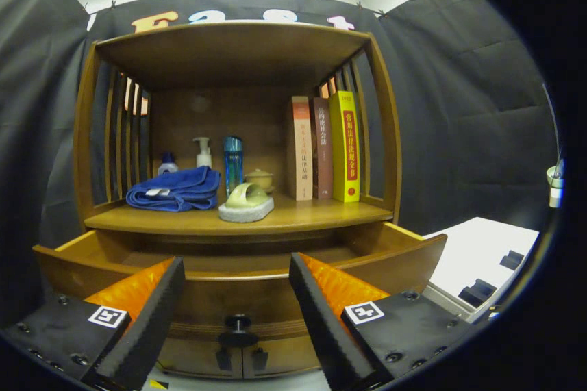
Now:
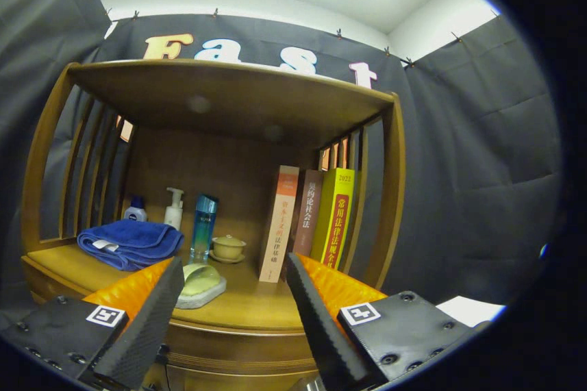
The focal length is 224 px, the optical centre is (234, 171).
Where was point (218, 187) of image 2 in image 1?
[238, 129]
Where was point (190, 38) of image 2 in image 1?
[175, 15]
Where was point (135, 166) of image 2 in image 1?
[158, 128]
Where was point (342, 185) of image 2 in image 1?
[345, 104]
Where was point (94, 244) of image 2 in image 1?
[147, 193]
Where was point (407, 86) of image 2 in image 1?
[383, 33]
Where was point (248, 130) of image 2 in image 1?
[256, 77]
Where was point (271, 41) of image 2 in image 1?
[252, 6]
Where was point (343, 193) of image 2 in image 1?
[348, 109]
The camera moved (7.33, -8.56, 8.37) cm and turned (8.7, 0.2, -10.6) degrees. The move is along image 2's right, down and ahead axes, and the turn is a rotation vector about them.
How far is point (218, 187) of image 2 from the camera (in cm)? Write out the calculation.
Match in image 1: (238, 129)
Lens distortion: too large to triangulate
Depth ≈ 63.5 cm
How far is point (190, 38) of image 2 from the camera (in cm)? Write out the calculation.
Match in image 1: (175, 15)
Lens distortion: too large to triangulate
Depth ≈ 104.2 cm
